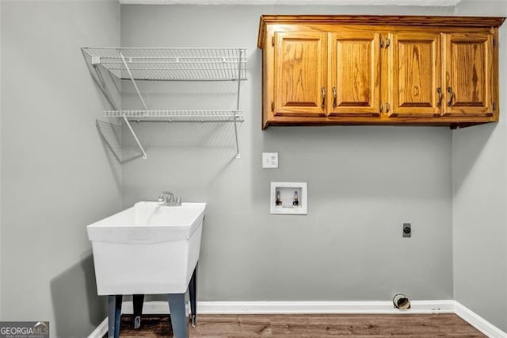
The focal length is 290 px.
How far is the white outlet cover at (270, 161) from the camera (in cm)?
221.1
